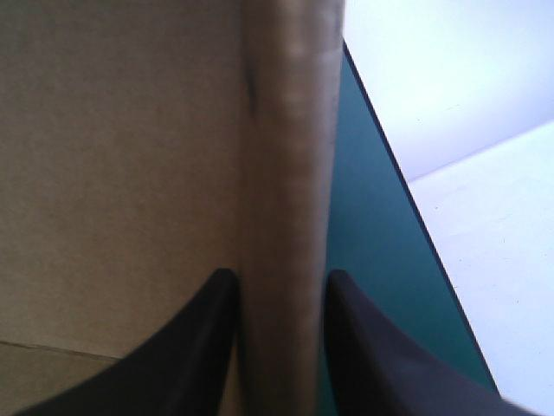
Let me know the depth of pixel (550, 100). Give it in cm. Digits only. 22.6
What's the depth to pixel (368, 374)? Give it in cm. Digits only. 7.5
Which is closest to the camera between pixel (190, 402) and pixel (531, 54)? pixel (190, 402)
Can you tell me which is farther away, pixel (481, 184) or pixel (415, 365)? pixel (481, 184)
What's the depth of pixel (365, 389) in this frame? Give it in cm. Digits only. 7.7
What is the distance between pixel (368, 374) and pixel (365, 389), measured point to point? Give it in cm. Digits only. 0.4
Can you measure pixel (531, 54) to pixel (481, 184)? Give it in cm. Digits only. 7.1
